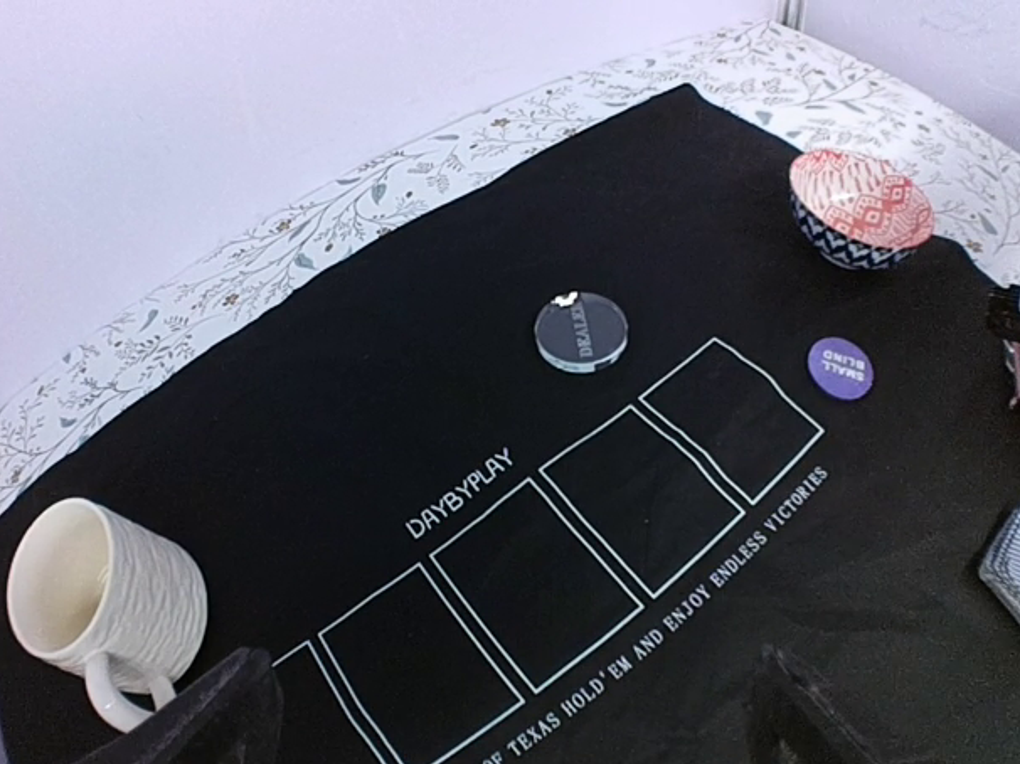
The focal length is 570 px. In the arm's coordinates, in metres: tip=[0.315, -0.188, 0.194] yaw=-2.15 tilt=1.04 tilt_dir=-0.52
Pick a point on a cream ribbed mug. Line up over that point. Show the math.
Cream ribbed mug: at (105, 596)
Spot straight below the gripper: (551, 717)
Error right in the image ≈ -0.208 m
Error up in the image ≈ 0.033 m
Image right, in the arm's axes = (cos(yaw), sin(yaw)) = (cos(-2.15), sin(-2.15)) = (-0.547, -0.837)
Image up, in the arm's axes = (-sin(yaw), cos(yaw)) = (0.837, -0.547)
Move = error right × image right + error up × image up = -0.208 × (-0.547, -0.837) + 0.033 × (0.837, -0.547) = (0.141, 0.156) m
Goal = tip + move = (0.315, -0.188) + (0.141, 0.156) = (0.456, -0.032) m
Length of the move = √(0.141² + 0.156²) = 0.210 m
Lined up already (within 0.02 m)? 0.210 ≥ 0.02, so no
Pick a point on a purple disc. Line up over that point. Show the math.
Purple disc: at (839, 366)
Spot straight below the gripper: (551, 717)
Error right in the image ≈ 0.196 m
Error up in the image ≈ 0.192 m
Image right, in the arm's axes = (cos(yaw), sin(yaw)) = (cos(-2.15), sin(-2.15)) = (-0.547, -0.837)
Image up, in the arm's axes = (-sin(yaw), cos(yaw)) = (0.837, -0.547)
Move = error right × image right + error up × image up = 0.196 × (-0.547, -0.837) + 0.192 × (0.837, -0.547) = (0.053, -0.269) m
Goal = tip + move = (0.315, -0.188) + (0.053, -0.269) = (0.368, -0.457) m
Length of the move = √(0.053² + (-0.269)²) = 0.274 m
Lined up already (within 0.02 m)? 0.274 ≥ 0.02, so no
